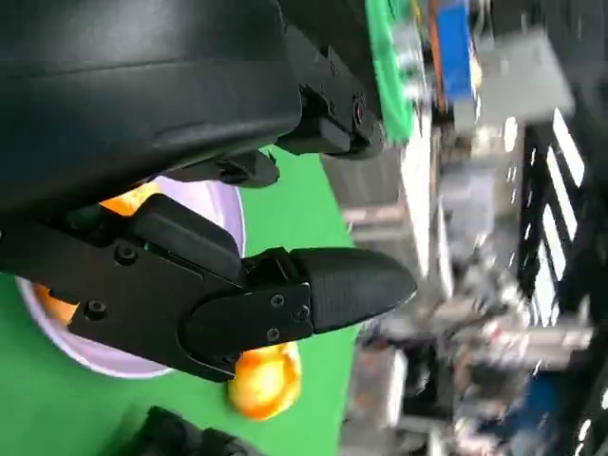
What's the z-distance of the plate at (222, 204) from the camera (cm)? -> 34.2 cm
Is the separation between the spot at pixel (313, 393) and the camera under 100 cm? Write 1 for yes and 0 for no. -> 1
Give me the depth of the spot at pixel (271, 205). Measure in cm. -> 46.3 cm
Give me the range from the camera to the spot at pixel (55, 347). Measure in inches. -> 8.4 in
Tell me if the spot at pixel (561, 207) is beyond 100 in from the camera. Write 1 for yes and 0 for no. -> 1
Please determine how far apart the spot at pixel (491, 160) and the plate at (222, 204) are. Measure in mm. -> 5288 mm
